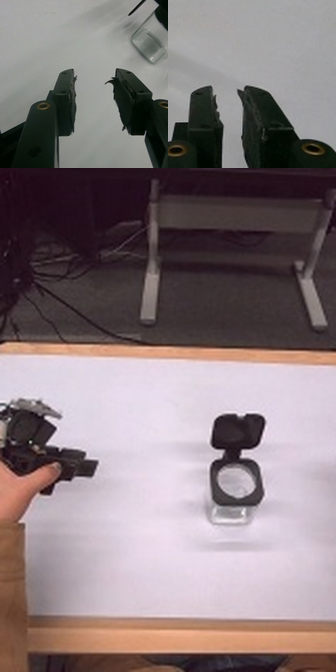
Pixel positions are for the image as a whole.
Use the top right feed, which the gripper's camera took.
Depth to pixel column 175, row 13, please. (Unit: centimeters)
Maybe 33.7 cm.
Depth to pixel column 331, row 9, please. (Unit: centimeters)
Maybe 34.6 cm.
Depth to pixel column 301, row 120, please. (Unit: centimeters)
Maybe 24.1 cm.
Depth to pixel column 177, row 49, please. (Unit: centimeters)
Maybe 29.3 cm.
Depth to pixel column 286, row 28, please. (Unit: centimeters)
Maybe 32.1 cm.
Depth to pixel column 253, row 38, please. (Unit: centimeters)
Maybe 30.8 cm.
